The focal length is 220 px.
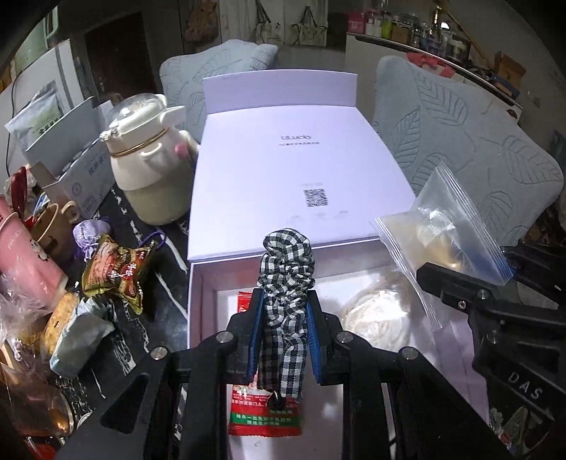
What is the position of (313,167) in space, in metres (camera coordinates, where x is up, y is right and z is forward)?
(0.070, 0.031, 0.204)

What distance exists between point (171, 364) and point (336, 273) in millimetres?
171

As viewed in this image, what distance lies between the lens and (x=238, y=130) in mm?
233

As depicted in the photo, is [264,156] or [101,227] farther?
[101,227]

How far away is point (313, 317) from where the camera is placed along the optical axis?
0.305 feet

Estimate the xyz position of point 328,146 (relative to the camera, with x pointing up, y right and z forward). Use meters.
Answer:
(0.102, 0.052, 0.221)

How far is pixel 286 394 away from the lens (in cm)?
8.5

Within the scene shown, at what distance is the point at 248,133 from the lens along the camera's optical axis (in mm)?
229

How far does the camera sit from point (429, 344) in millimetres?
160

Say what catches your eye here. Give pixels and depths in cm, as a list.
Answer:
- cream kettle (148, 170): 18.4 cm
- black-and-white checked fabric scrunchie (286, 279): 11.0 cm
- box lid (293, 170): 20.2 cm
- open white box (198, 283): 16.4 cm

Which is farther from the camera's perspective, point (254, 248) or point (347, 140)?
point (347, 140)

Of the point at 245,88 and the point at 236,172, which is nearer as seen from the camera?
the point at 236,172

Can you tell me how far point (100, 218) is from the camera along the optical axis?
0.278 m

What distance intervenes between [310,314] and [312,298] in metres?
0.013

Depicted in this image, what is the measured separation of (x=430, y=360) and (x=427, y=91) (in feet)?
1.387

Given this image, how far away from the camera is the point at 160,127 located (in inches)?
6.85

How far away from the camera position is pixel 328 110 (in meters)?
0.261

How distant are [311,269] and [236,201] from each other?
4.01 inches
